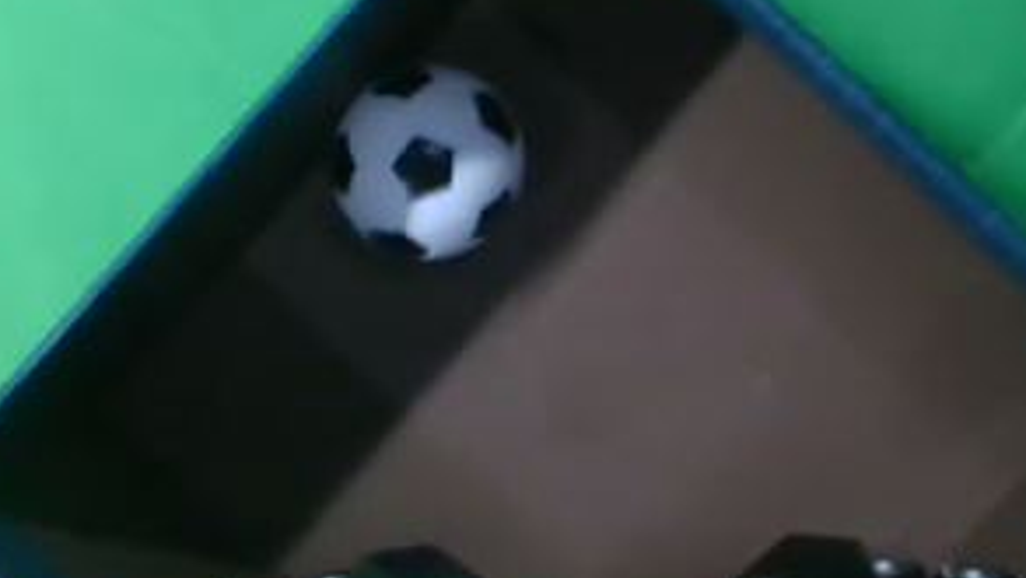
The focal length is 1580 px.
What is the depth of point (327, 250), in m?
0.305
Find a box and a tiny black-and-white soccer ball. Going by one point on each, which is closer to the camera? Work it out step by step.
Box: at (758, 348), depth: about 30.6 cm
Tiny black-and-white soccer ball: at (432, 134), depth: about 26.8 cm
Compare the depths: 26.8 < 30.6
Closer: tiny black-and-white soccer ball
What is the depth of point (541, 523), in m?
0.308
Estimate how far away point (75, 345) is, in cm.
25.0
